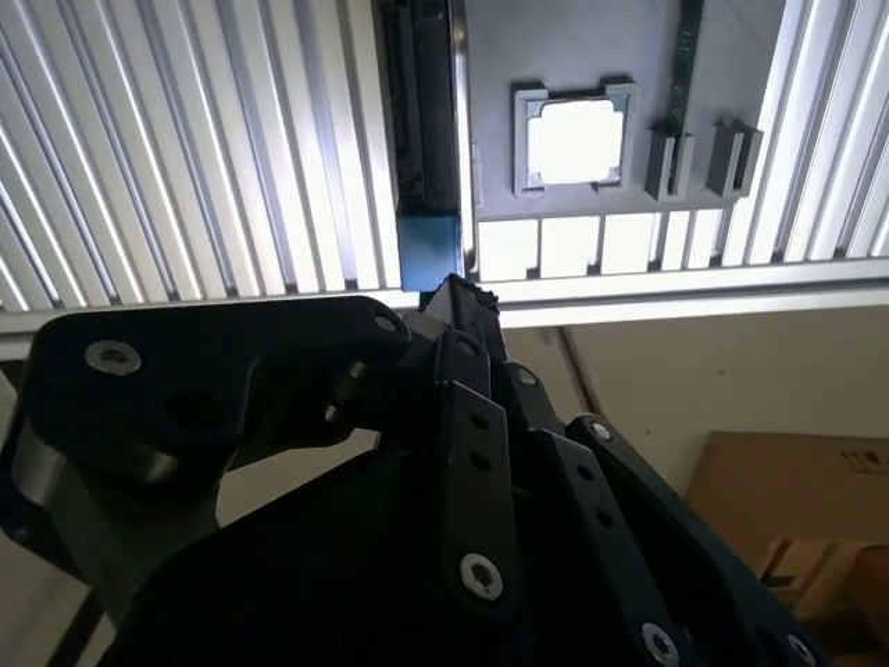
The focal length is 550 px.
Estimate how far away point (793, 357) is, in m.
1.384
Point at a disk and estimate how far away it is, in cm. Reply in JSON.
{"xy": [428, 250], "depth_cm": 17.8}
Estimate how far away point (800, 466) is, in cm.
145.3
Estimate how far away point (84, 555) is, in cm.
6.4
